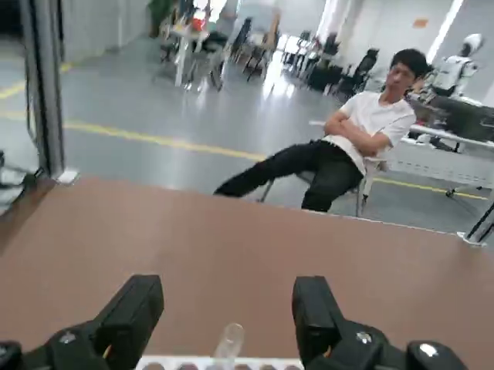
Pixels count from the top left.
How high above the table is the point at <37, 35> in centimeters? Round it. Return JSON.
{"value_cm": 28}

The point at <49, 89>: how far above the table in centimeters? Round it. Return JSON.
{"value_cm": 19}

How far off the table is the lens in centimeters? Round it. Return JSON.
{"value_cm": 41}

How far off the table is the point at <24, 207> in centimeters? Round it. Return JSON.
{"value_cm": 0}

